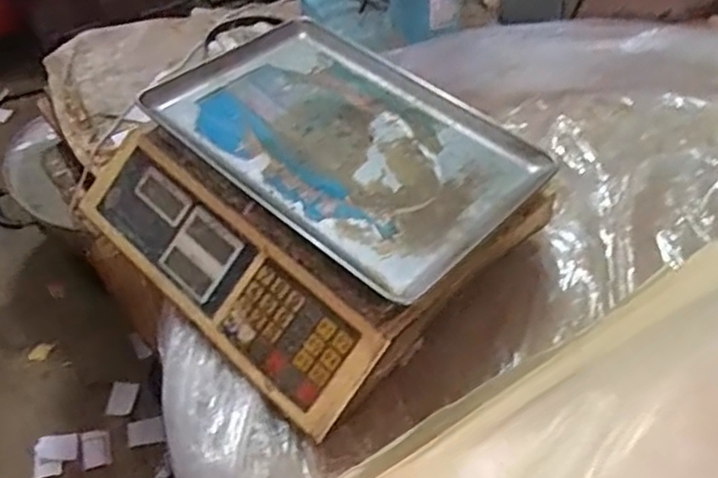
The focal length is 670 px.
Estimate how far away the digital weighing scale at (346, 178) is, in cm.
64.2
